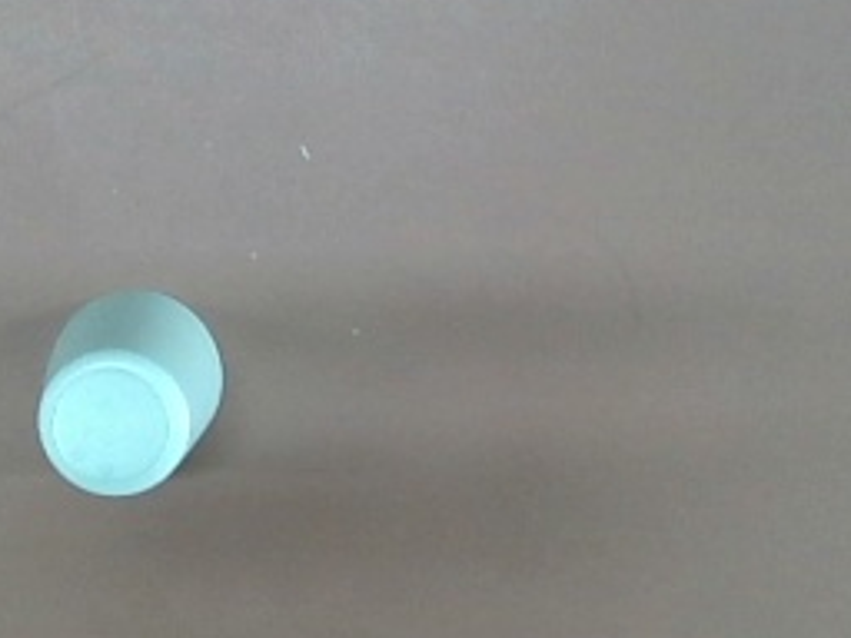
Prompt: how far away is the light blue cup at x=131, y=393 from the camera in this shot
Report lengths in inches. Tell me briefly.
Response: About 18.5 in.

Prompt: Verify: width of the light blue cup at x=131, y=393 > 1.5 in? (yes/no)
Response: Yes

